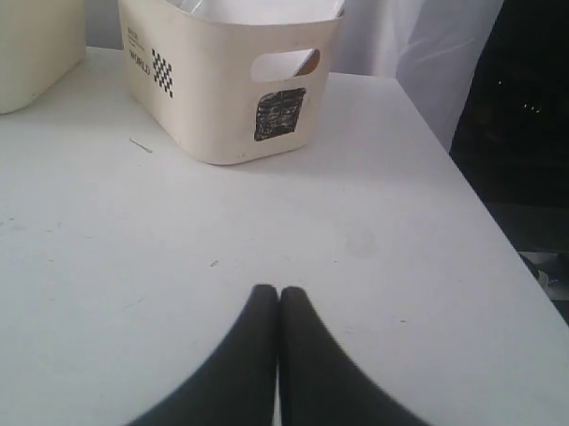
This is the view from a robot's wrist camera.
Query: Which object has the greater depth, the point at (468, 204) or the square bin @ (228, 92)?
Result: I think the point at (468, 204).
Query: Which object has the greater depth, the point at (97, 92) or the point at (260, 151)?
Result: I think the point at (97, 92).
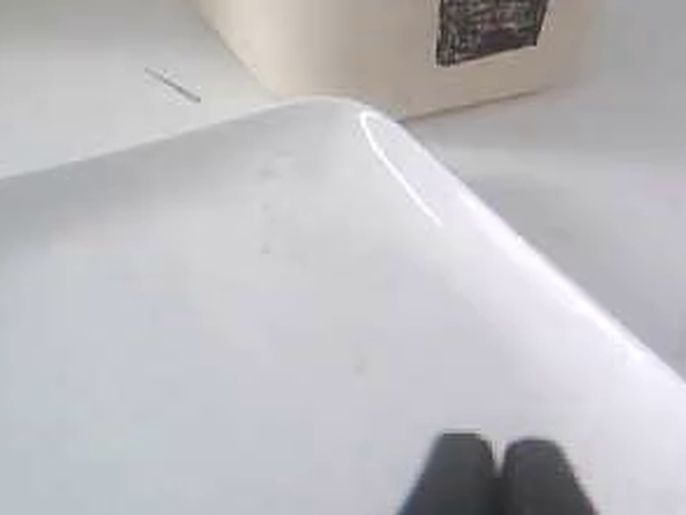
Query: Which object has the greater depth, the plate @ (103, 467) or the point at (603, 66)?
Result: I think the point at (603, 66).
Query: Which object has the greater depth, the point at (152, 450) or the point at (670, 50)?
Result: I think the point at (670, 50).
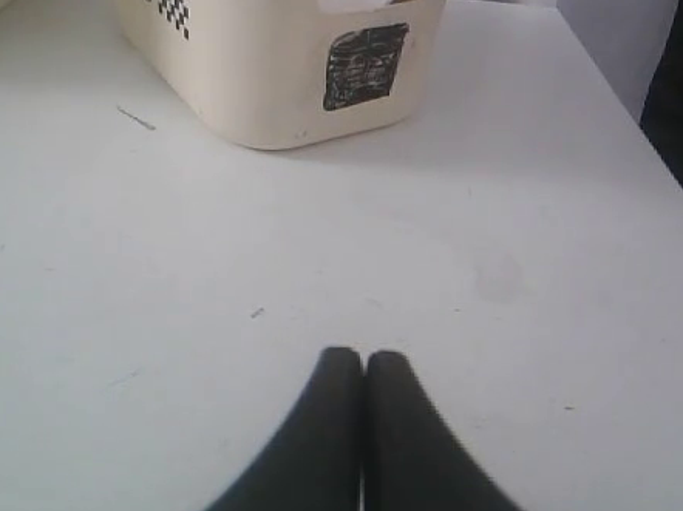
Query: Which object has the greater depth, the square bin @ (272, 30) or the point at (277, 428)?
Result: I think the square bin @ (272, 30).
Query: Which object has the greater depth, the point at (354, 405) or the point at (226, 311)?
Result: I think the point at (226, 311).
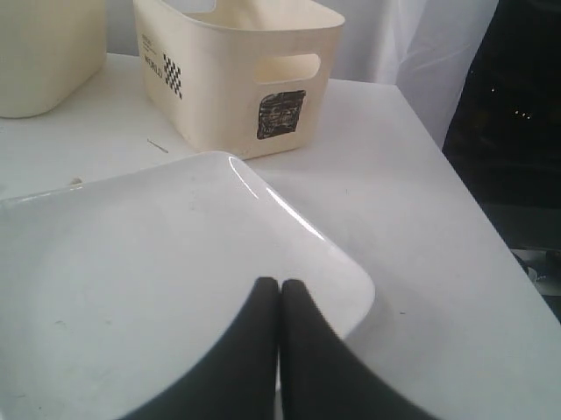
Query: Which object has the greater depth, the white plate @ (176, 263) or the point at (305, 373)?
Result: I think the white plate @ (176, 263).
